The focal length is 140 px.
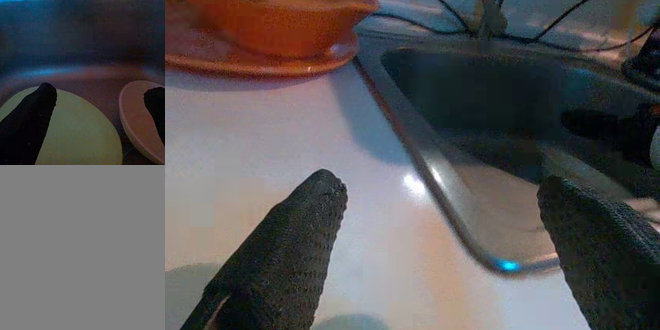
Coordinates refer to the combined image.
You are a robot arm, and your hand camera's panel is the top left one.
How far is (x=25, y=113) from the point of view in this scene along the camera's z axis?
0.223 feet

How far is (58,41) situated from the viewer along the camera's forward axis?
0.255m

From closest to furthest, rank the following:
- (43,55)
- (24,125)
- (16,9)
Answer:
(24,125), (16,9), (43,55)

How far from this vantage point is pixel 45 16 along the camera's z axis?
0.229 m

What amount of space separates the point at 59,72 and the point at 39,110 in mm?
220

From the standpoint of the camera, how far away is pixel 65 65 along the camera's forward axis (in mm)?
288

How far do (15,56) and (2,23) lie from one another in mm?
60

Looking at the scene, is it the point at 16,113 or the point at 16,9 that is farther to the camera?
the point at 16,9

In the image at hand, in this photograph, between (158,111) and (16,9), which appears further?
(16,9)

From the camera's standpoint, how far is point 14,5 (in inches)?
8.53

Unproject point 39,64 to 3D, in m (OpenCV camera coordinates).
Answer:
(-0.086, -0.037, 0.284)

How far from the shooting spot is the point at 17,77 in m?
0.286

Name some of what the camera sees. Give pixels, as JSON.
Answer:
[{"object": "pale plate", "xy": [137, 117]}]

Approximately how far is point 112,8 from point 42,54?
153mm

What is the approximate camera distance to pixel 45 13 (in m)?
0.226

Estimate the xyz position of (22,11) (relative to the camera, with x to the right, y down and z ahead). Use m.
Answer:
(-0.095, -0.113, 0.222)

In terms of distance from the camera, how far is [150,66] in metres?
0.276

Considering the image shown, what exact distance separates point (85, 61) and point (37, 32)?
103mm
